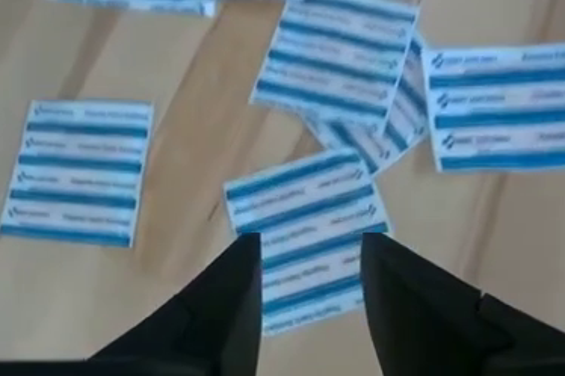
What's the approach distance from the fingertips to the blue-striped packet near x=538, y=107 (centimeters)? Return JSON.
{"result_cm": 10.4}

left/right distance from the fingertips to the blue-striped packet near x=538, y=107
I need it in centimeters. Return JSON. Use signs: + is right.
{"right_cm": 9.9}

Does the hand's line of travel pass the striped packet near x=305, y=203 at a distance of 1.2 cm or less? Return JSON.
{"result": false}

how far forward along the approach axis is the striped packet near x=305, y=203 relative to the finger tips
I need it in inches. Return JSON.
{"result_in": 3.5}

